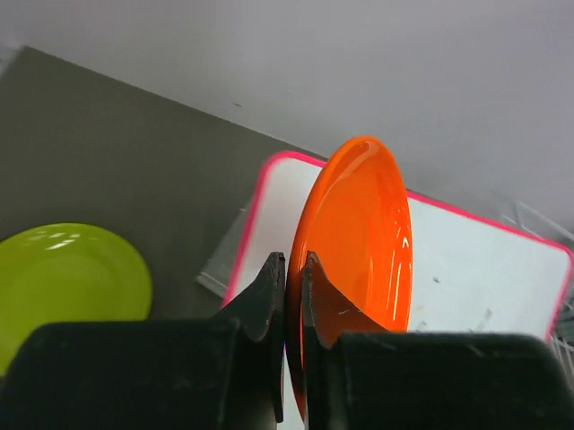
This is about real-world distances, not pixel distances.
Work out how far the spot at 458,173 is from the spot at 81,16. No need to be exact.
64 cm
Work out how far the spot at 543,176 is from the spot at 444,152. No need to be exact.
22 cm
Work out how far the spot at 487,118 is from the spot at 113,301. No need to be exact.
58 cm
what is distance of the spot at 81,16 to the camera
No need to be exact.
43 cm
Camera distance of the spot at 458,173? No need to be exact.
66 cm
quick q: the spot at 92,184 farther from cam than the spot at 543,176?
Nope
